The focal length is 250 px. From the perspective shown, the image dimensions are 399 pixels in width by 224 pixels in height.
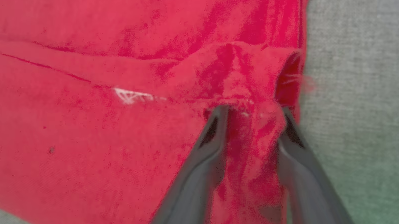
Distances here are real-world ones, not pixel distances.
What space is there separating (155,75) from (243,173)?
0.057m

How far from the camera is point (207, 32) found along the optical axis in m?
0.108

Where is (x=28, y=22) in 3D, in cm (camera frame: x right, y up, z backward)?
(-10.2, 5.5, -16.3)

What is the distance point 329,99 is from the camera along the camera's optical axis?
0.286 feet

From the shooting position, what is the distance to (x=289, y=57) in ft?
0.291

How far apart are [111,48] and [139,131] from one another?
47 millimetres

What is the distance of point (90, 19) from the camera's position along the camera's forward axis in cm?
14.1

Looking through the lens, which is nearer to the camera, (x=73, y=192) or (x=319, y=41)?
(x=319, y=41)

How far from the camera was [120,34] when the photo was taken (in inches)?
5.13

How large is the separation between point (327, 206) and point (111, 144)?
3.83 inches

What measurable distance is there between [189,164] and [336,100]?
0.194ft

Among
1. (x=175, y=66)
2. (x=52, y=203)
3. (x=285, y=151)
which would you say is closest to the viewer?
(x=285, y=151)

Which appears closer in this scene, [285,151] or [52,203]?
[285,151]

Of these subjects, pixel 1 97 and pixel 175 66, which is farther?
pixel 1 97

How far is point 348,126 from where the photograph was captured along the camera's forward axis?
8.4 centimetres

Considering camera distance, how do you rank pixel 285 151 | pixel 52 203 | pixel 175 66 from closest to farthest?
pixel 285 151, pixel 175 66, pixel 52 203

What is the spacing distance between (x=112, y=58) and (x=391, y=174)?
12.9 centimetres

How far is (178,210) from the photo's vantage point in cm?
6.4

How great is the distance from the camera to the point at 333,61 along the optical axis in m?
0.088

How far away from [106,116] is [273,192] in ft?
0.277

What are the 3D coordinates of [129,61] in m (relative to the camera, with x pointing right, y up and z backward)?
(-0.032, 0.024, -0.122)

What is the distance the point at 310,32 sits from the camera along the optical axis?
0.305ft

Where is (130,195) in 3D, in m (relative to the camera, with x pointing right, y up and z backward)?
(-0.029, -0.036, -0.116)
